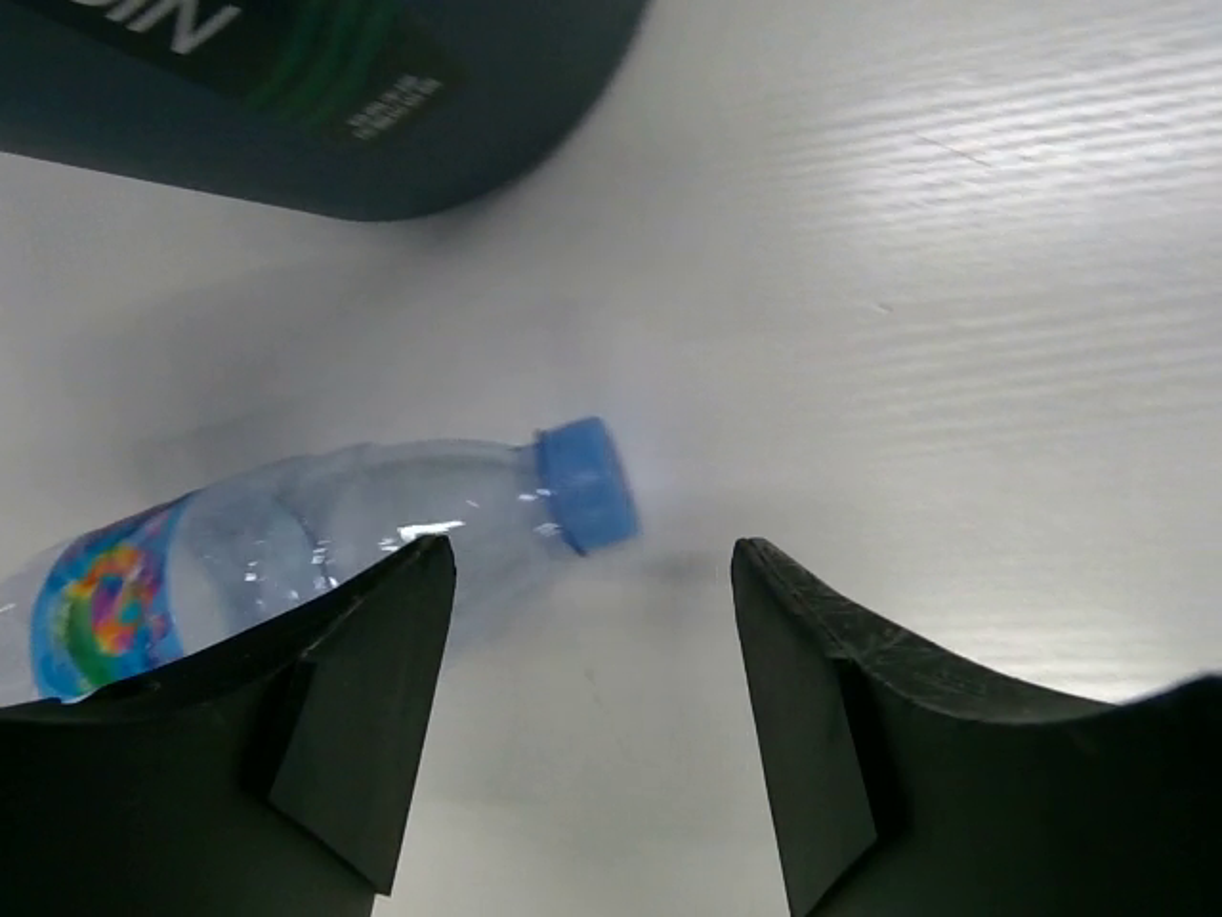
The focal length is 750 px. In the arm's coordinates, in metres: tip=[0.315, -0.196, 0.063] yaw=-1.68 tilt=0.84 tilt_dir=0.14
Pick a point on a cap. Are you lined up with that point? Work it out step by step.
Cap: at (579, 467)
Where the gripper would land if it went straight down: (627, 526)
Gap right in the picture ≈ -0.010 m
Gap up in the picture ≈ 0.015 m
Picture right, in the arm's axes = (cos(yaw), sin(yaw)) = (cos(-1.68), sin(-1.68)) = (-0.109, -0.994)
Picture up, in the arm's axes = (-sin(yaw), cos(yaw)) = (0.994, -0.109)
Move = gap right × picture right + gap up × picture up = -0.010 × (-0.109, -0.994) + 0.015 × (0.994, -0.109) = (0.016, 0.008) m
Target = tip + move = (0.315, -0.196) + (0.016, 0.008) = (0.331, -0.188) m
Distance to move = √(0.016² + 0.008²) = 0.018 m
Lined up (within 0.02 m)? 0.018 < 0.02, so yes
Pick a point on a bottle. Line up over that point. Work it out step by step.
Bottle: at (155, 587)
Where the gripper would land if it went straight down: (627, 526)
Gap right in the picture ≈ -0.099 m
Gap up in the picture ≈ -0.011 m
Picture right, in the arm's axes = (cos(yaw), sin(yaw)) = (cos(-1.68), sin(-1.68)) = (-0.109, -0.994)
Picture up, in the arm's axes = (-sin(yaw), cos(yaw)) = (0.994, -0.109)
Move = gap right × picture right + gap up × picture up = -0.099 × (-0.109, -0.994) + (-0.011) × (0.994, -0.109) = (0.000, 0.100) m
Target = tip + move = (0.315, -0.196) + (0.000, 0.100) = (0.315, -0.096) m
Distance to move = √(0.000² + 0.100²) = 0.100 m
Lined up before moving (within 0.02 m)? 0.100 ≥ 0.02, so no
